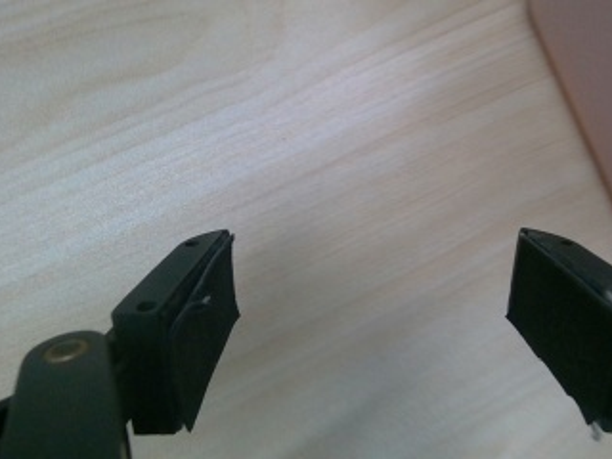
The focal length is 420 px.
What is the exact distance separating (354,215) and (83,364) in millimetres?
100

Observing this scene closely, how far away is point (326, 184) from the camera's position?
14.4 cm

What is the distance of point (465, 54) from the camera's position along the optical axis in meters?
0.154

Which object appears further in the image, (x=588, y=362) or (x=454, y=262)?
(x=454, y=262)

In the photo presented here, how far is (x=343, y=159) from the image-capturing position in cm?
14.5

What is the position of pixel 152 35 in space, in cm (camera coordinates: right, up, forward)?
(-4.9, 6.2, 13.6)

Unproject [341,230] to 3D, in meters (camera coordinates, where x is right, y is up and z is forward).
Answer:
(0.013, 0.000, 0.144)

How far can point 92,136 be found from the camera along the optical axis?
0.132 m

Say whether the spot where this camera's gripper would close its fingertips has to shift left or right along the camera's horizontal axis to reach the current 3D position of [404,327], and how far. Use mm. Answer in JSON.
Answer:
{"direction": "right", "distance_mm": 18}

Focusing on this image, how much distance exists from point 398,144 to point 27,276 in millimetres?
126

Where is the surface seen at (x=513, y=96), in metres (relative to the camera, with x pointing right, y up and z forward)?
(0.081, 0.052, 0.157)

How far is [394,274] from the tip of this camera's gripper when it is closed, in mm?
39

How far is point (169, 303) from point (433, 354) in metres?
0.110

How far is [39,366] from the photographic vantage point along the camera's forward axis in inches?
2.48

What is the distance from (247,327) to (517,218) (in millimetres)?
109

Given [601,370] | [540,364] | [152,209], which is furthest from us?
[540,364]

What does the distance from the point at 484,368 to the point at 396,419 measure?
0.127 ft

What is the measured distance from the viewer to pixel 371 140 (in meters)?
0.147

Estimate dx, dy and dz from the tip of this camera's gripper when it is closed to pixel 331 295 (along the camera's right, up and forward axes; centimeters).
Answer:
(-0.8, -1.5, 3.1)

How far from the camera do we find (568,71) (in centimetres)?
15.2

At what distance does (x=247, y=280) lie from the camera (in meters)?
0.139

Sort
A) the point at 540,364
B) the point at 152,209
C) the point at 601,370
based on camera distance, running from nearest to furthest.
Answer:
the point at 601,370
the point at 152,209
the point at 540,364

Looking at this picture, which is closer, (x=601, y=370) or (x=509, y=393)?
(x=601, y=370)

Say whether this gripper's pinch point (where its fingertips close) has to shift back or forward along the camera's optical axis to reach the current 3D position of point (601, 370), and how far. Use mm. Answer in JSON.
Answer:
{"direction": "back", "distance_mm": 45}

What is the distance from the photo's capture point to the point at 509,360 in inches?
6.04

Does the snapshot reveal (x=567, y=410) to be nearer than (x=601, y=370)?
No

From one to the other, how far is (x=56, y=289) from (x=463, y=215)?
13.8 cm
